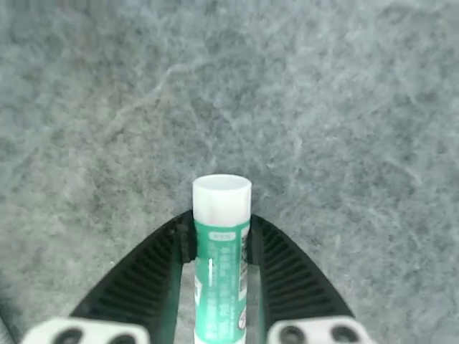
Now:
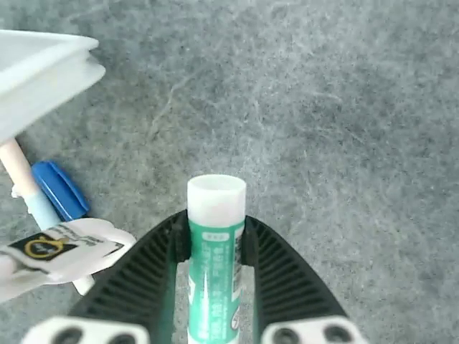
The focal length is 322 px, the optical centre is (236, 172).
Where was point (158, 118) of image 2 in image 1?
[130, 109]
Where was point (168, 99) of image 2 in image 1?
[157, 84]
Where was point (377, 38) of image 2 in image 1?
out of view
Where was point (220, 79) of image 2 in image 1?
[257, 83]
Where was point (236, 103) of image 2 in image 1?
[266, 131]
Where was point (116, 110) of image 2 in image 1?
[58, 66]
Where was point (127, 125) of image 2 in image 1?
[70, 100]
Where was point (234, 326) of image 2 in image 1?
moved
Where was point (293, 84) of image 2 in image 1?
[364, 136]
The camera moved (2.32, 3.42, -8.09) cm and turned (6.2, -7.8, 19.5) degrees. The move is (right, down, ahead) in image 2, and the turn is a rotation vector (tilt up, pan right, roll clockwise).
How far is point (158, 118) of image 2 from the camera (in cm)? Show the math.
Same point in image 1: (130, 109)
Lens distortion: small
Without the rotation = (130, 109) rotated by (-6.2, 7.8, -19.5) degrees = (168, 175)
Parallax in y = 175 - 118 = 57 px
Pixels from centre = 175 - 172 = 3 px
Depth = (focal length * move down - pixels from centre * move ahead) / parallax = (322 * 3.42 - 3 * (-8.09)) / 57 = (1101.24 - (-24.27)) / 57 = 1125.51 / 57 = 19.7 cm
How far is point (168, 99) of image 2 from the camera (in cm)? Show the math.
Same point in image 1: (157, 84)
Lens distortion: small
Without the rotation = (157, 84) rotated by (-6.2, 7.8, -19.5) degrees = (185, 144)
Parallax in y = 144 - 99 = 45 px
Pixels from centre = 144 - 172 = -28 px
Depth = (focal length * move down - pixels from centre * move ahead) / parallax = (322 * 3.42 - (-28) * (-8.09)) / 45 = (1101.24 - 226.52) / 45 = 874.72 / 45 = 19.4 cm
